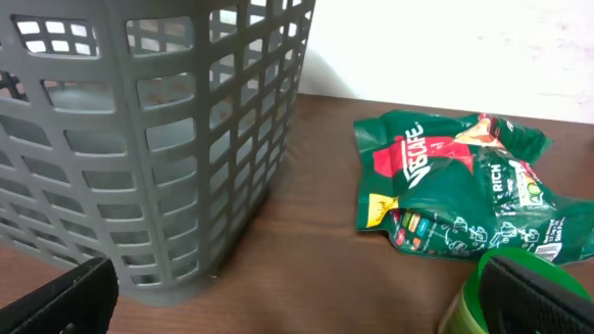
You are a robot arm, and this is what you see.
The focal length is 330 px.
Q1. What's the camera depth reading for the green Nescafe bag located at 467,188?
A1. ~0.298 meters

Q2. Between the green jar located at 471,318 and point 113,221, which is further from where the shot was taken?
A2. the green jar located at 471,318

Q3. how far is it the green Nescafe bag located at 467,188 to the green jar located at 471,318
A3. ~0.126 meters

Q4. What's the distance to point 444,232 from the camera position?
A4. ~0.295 meters

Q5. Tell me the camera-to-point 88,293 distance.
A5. ~0.082 meters

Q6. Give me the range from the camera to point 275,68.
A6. ~0.234 meters

